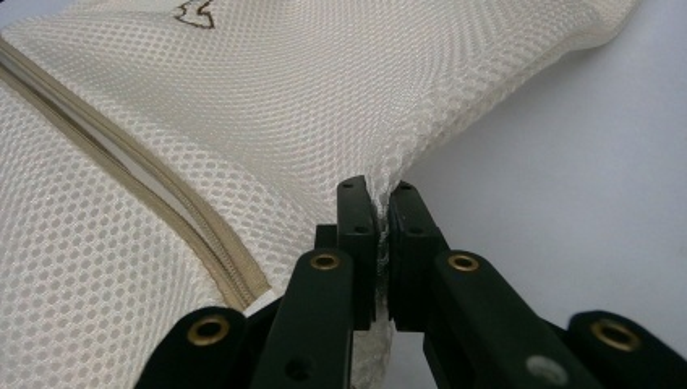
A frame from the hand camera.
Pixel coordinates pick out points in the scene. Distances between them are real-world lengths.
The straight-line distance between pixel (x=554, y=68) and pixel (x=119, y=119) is 8 inches.
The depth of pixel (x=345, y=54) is 7 inches.
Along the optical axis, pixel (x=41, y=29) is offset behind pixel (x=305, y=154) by 1 inch.
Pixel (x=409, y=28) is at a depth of 7 inches.
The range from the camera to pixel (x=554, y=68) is 7 inches.
